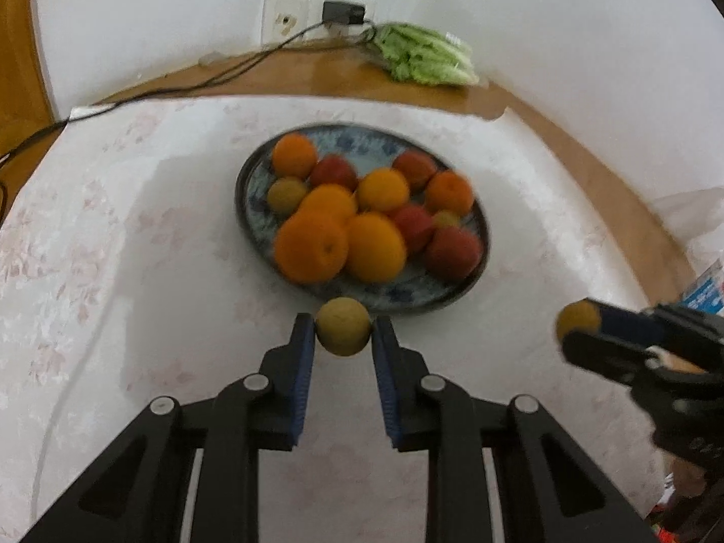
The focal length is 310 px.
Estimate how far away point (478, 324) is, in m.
0.178
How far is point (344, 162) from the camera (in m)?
0.198
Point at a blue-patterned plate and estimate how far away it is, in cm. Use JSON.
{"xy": [406, 299], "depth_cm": 16.6}
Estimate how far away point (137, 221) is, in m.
0.176
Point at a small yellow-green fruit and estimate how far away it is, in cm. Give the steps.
Pixel: (343, 326)
Edge pixels: (343, 297), (343, 357)
Size in pixels = 357 − 297 = 60 px
Physical size ≈ 2.4 cm
Distance from the camera = focal length × physical size ÷ size in pixels = 310 × 2.4 ÷ 60 = 12.4 cm
